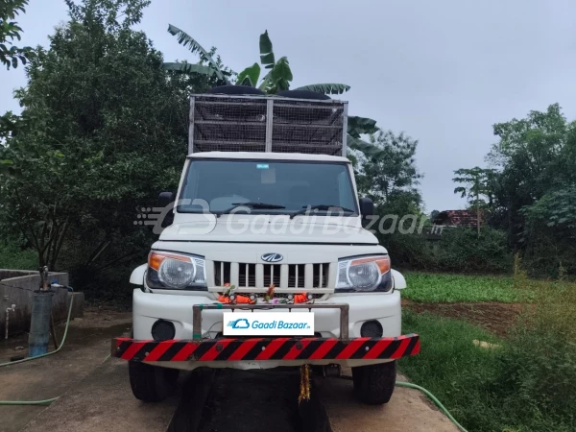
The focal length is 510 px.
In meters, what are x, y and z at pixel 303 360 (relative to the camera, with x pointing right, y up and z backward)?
(0.10, -0.89, -3.14)

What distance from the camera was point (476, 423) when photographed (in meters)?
3.88

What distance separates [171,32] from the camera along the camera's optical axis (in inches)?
474

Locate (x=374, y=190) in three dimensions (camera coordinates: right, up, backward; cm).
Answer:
(404, 118, -2377)

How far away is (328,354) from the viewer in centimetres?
312

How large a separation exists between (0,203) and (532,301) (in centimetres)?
726

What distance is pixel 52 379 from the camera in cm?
531

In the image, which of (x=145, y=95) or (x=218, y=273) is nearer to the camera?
(x=218, y=273)

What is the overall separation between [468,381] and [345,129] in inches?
122

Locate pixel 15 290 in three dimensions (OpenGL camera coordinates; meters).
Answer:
(-3.90, -1.07, -7.32)

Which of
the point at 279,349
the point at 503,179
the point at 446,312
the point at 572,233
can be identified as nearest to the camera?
the point at 279,349

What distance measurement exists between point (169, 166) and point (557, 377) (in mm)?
7211

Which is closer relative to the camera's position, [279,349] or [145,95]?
[279,349]

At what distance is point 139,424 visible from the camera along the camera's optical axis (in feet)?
11.6

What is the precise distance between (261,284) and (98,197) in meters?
5.62

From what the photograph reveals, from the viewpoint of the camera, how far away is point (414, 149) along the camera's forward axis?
989 inches

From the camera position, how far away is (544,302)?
460cm

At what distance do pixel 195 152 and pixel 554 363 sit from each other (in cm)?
431

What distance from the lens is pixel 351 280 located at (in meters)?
3.45

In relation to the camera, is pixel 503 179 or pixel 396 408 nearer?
pixel 396 408

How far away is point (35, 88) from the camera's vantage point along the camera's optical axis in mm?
10000

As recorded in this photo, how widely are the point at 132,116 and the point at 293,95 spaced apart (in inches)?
163

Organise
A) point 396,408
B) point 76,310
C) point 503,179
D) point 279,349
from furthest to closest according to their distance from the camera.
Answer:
point 503,179 > point 76,310 > point 396,408 > point 279,349
